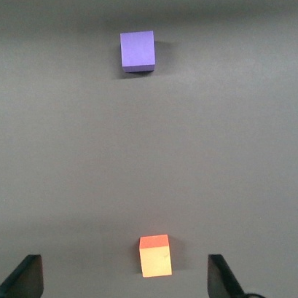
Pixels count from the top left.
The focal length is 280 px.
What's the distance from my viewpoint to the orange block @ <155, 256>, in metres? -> 0.571 m
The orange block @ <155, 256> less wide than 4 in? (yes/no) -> Yes
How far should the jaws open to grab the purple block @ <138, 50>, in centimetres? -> 6.3 cm
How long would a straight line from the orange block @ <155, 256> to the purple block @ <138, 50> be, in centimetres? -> 40.1 cm
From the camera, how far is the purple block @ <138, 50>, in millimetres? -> 522 mm
